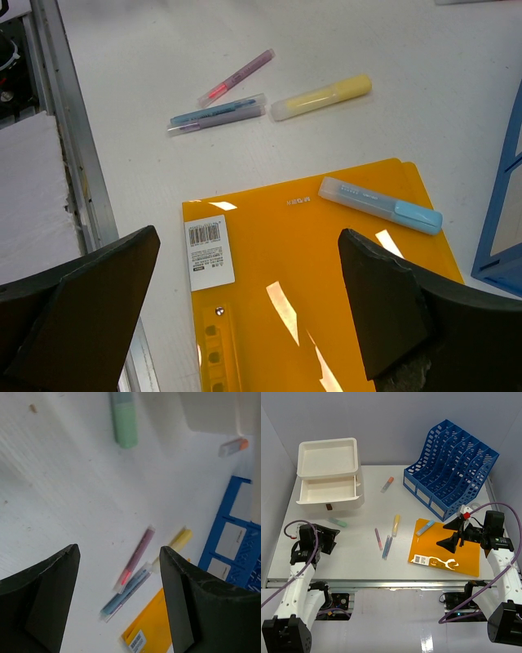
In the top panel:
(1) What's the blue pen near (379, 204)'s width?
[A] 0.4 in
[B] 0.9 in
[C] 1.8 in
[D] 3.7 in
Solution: [B] 0.9 in
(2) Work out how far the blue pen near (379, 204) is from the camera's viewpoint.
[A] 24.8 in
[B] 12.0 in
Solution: [B] 12.0 in
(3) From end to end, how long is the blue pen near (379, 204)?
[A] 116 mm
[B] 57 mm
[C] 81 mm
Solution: [A] 116 mm
